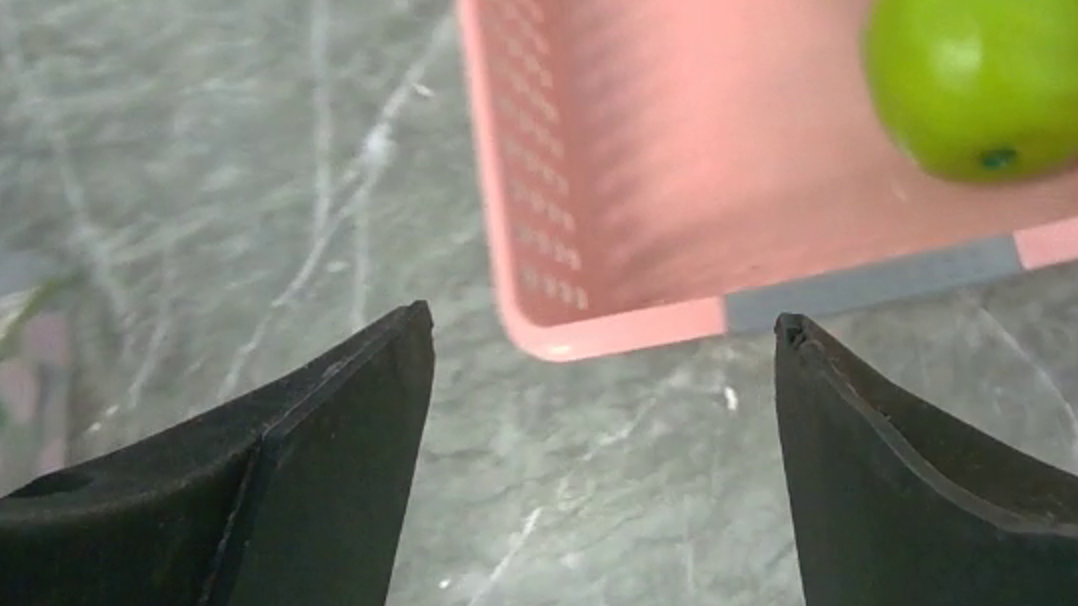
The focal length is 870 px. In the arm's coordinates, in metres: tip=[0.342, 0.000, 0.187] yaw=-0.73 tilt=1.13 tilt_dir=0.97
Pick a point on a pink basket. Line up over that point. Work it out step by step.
Pink basket: pixel (707, 197)
Spot straight below the gripper: (746, 385)
Gap right in the picture ≈ -0.013 m
Gap up in the picture ≈ 0.072 m
Picture right, in the arm's axes = (cos(yaw), sin(yaw)) = (cos(-0.73), sin(-0.73)) = (0.745, -0.667)
Picture up, in the arm's axes = (-sin(yaw), cos(yaw)) = (0.667, 0.745)
Move = gap right * picture right + gap up * picture up = -0.013 * (0.745, -0.667) + 0.072 * (0.667, 0.745) = (0.038, 0.062) m
Goal = tip + move = (0.342, 0.000) + (0.038, 0.062) = (0.380, 0.062) m
Distance to move = sqrt(0.038^2 + 0.062^2) = 0.073 m
Lined up before the move (within 0.02 m)? 0.073 >= 0.02, so no
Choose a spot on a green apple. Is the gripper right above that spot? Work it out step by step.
Green apple: pixel (989, 37)
Spot straight below the gripper: (746, 385)
Gap right in the picture ≈ 0.083 m
Gap up in the picture ≈ 0.095 m
Picture right, in the arm's axes = (cos(yaw), sin(yaw)) = (cos(-0.73), sin(-0.73)) = (0.745, -0.667)
Picture up, in the arm's axes = (-sin(yaw), cos(yaw)) = (0.667, 0.745)
Move = gap right * picture right + gap up * picture up = 0.083 * (0.745, -0.667) + 0.095 * (0.667, 0.745) = (0.125, 0.015) m
Goal = tip + move = (0.342, 0.000) + (0.125, 0.015) = (0.467, 0.015) m
Distance to move = sqrt(0.125^2 + 0.015^2) = 0.126 m
Lined up (within 0.02 m)? 0.126 >= 0.02, so no
